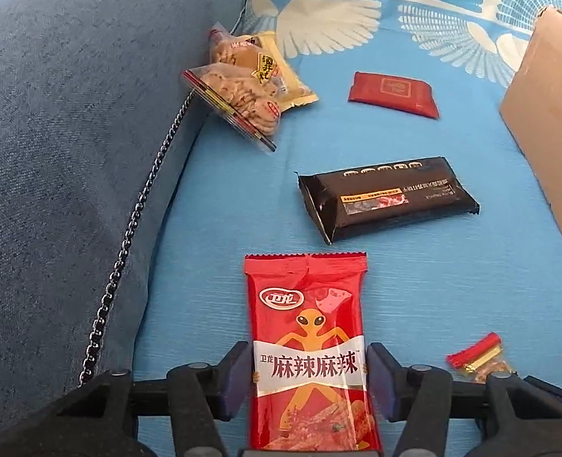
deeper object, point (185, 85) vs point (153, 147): Point (185, 85)
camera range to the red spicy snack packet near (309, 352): 5.8in
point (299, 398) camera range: 5.3in
